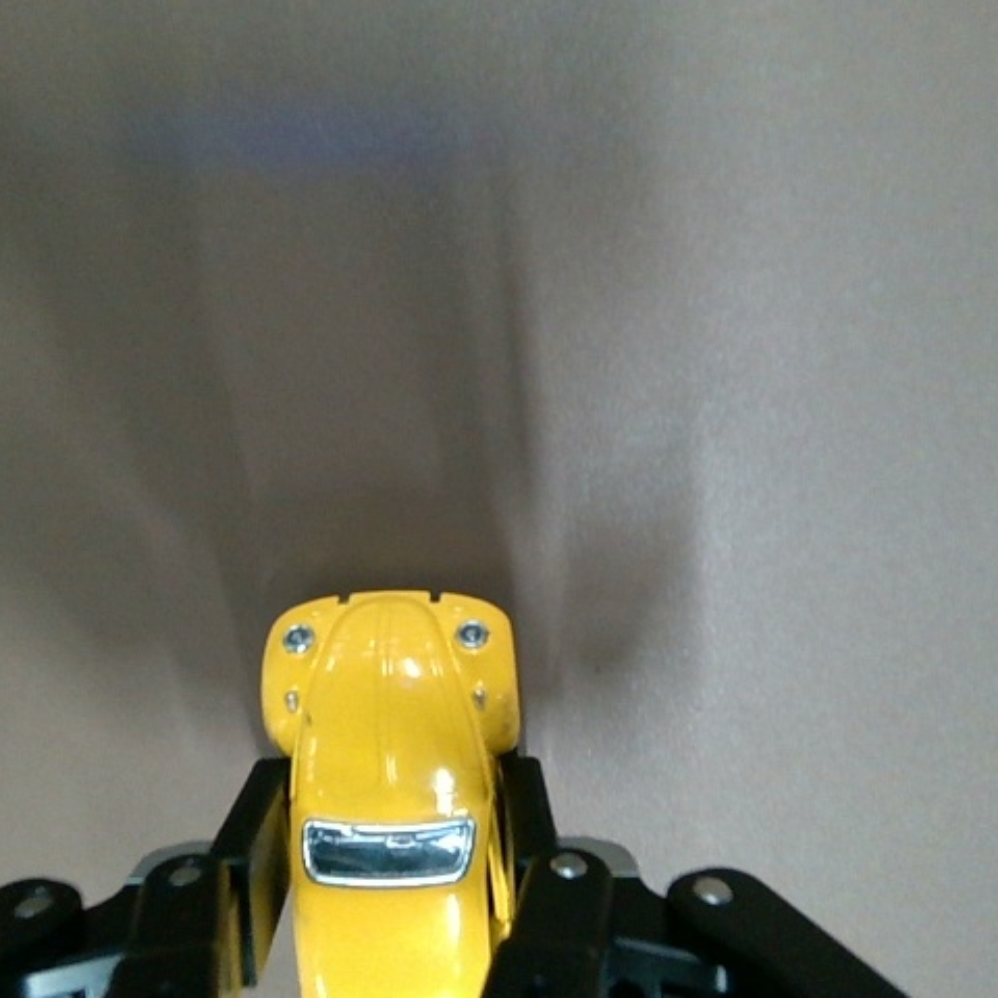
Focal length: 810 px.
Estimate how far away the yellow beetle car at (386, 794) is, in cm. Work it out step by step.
Real span ~ 3.5 cm
Edges: (290, 794), (497, 794)
Apparent span = 497 - 290 = 207 px
Depth = focal length * real span / apparent span = 810 * 3.5 / 207 = 13.7 cm
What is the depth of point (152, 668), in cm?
16.3
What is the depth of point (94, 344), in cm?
14.7
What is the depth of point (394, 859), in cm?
13.0
